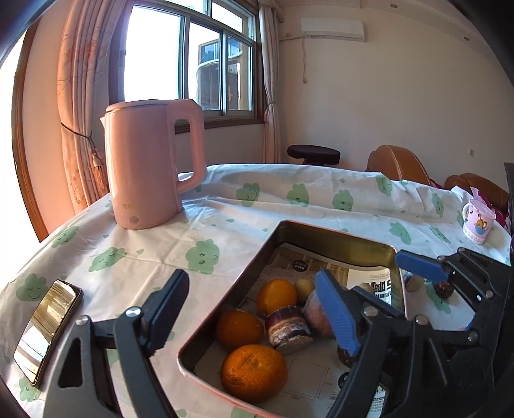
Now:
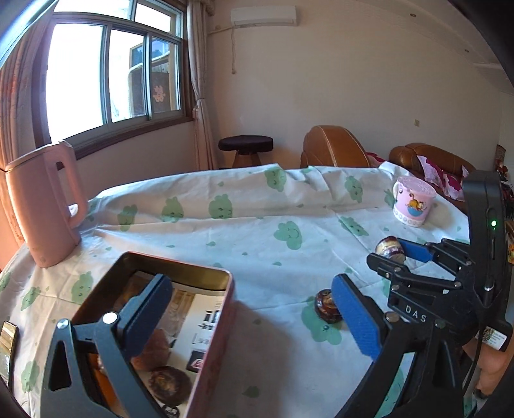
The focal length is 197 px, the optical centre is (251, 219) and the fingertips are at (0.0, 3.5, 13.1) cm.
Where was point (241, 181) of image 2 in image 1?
[358, 182]
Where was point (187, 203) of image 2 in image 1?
[314, 191]
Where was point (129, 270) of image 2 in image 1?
[278, 240]
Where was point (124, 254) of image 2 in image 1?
[282, 222]
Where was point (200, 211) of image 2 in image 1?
[325, 201]
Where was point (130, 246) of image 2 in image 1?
[261, 220]
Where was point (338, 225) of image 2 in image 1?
[431, 232]
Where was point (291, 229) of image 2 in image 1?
[400, 228]
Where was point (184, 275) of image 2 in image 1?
[336, 251]
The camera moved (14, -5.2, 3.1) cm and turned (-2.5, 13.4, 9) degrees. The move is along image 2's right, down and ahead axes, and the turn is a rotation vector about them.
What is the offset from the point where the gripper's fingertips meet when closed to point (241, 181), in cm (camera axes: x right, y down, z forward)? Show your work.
Same point in image 1: (358, 182)
Lens distortion: too large to triangulate
Depth ≈ 37.4 cm
Right of the camera = (x - centre x) · depth / focal length = (241 - 251) · 37.4 / 197 = -1.9 cm
Down from the camera = (y - centre y) · depth / focal length = (181 - 219) · 37.4 / 197 = -7.2 cm
Offset = (right, down, depth) - fingertips = (-1.9, -7.2, 37.4) - (0.0, 3.5, 13.1) = (-1.9, -10.7, 24.3) cm
Would the fingertips close on that exact spot? no
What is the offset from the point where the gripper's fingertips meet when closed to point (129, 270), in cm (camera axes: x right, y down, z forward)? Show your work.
Same point in image 1: (278, 240)
Lens distortion: too large to triangulate
Depth ≈ 21.7 cm
Right of the camera ≈ -16.0 cm
Down from the camera ≈ 6.6 cm
Offset = (right, down, depth) - fingertips = (-16.0, 6.6, 21.7) - (0.0, 3.5, 13.1) = (-16.0, 3.1, 8.6) cm
Would the fingertips close on that exact spot? no
